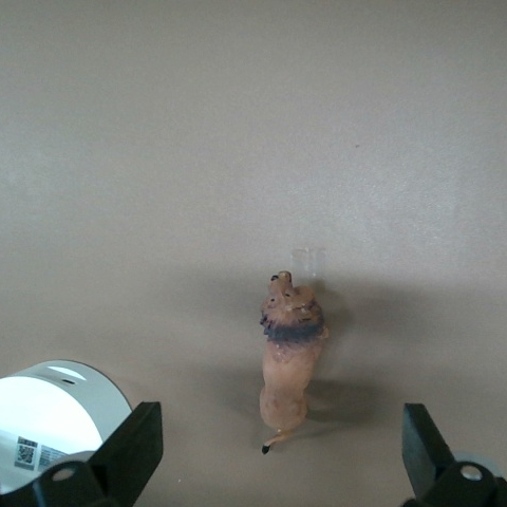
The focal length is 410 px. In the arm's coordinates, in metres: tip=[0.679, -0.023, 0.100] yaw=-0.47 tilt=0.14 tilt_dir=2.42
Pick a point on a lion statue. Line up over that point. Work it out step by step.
Lion statue: pixel (287, 362)
Spot straight below the gripper: (305, 368)
Error right in the picture ≈ -0.009 m
Error up in the picture ≈ 0.004 m
Picture right, in the arm's axes = (cos(yaw), sin(yaw)) = (cos(-0.47), sin(-0.47)) = (0.892, -0.453)
Picture up, in the arm's axes = (-sin(yaw), cos(yaw)) = (0.453, 0.892)
Move = error right × picture right + error up × picture up = -0.009 × (0.892, -0.453) + 0.004 × (0.453, 0.892) = (-0.006, 0.008) m
New position = tip + move = (0.679, -0.023) + (-0.006, 0.008) = (0.673, -0.015) m
Distance to move = √((-0.006)² + 0.008²) = 0.010 m
Lined up to begin with (within 0.02 m)? 0.010 < 0.02, so yes
